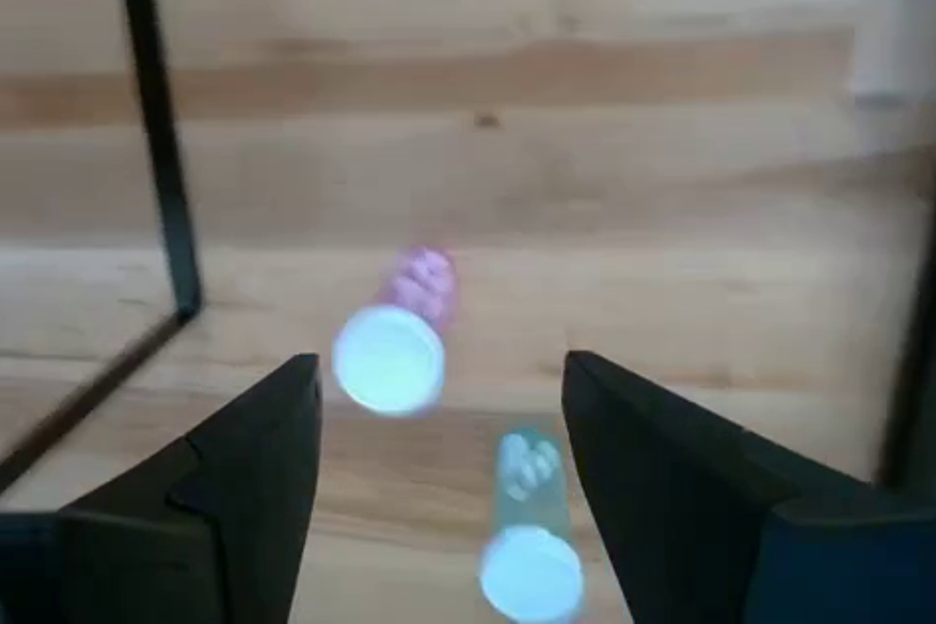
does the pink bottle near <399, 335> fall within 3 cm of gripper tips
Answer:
No
